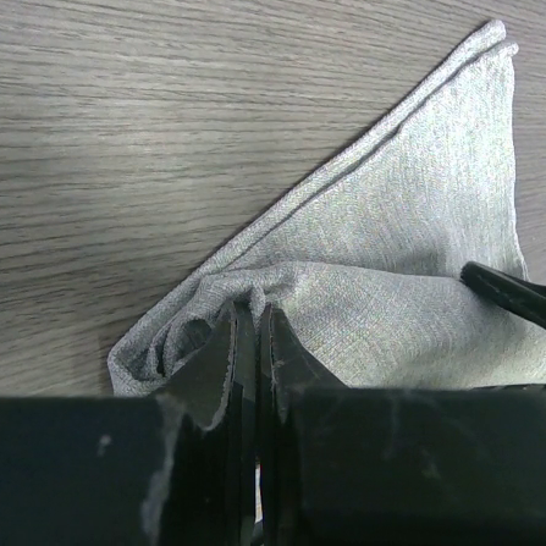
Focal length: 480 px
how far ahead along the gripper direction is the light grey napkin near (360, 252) 4.1cm
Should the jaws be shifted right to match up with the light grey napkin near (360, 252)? Yes
